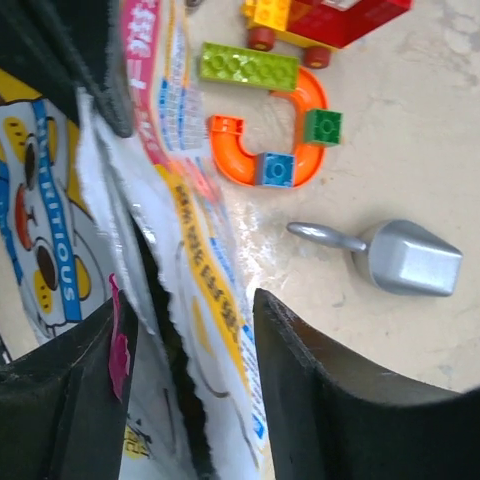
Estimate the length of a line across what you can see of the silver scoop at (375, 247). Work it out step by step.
Physical size ≈ 6.4 cm
Edges: (362, 274), (389, 221)
Size in the image = sqrt((389 - 362)^2 + (274 - 221)^2) = 59 px
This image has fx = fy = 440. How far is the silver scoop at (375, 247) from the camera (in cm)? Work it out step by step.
Distance = focal length * physical size / size in the image = 440 * 6.4 / 59 = 47.7 cm
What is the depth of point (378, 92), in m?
0.48
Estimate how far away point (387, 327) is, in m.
0.52
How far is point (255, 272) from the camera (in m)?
0.46
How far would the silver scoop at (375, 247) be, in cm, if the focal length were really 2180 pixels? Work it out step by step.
Distance = focal length * physical size / size in the image = 2180 * 6.4 / 59 = 236.5 cm
